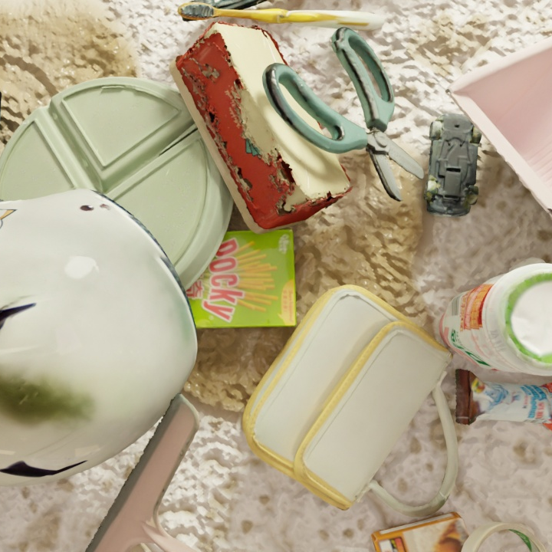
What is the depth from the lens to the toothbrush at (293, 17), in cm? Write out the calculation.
Opposite edges: (178, 9), (383, 21)
True size across the line of sight ≈ 17.8 cm
Apparent size = √((383 - 178)² + (21 - 9)²) = 205 px
Focal length ≈ 700 px
Distance from the camera = focal length × true size / apparent size = 700 × 17.8 / 205 = 60.8 cm
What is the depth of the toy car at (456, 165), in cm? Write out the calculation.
Opposite edges: (457, 113), (450, 216)
True size across the line of sight ≈ 8.8 cm
Apparent size = √((457 - 450)² + (216 - 113)²) = 103 px
Distance from the camera = focal length × true size / apparent size = 700 × 8.8 / 103 = 59.8 cm
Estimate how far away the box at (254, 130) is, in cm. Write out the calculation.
Opposite edges: (207, 28), (309, 217)
True size across the line of sight ≈ 17.8 cm
Apparent size = √((309 - 207)² + (217 - 28)²) = 215 px
Distance from the camera = focal length × true size / apparent size = 700 × 17.8 / 215 = 58.0 cm
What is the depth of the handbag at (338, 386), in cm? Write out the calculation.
Opposite edges: (273, 361), (455, 483)
True size across the line of sight ≈ 18.0 cm
Apparent size = √((455 - 273)² + (483 - 361)²) = 219 px
Distance from the camera = focal length × true size / apparent size = 700 × 18.0 / 219 = 57.5 cm
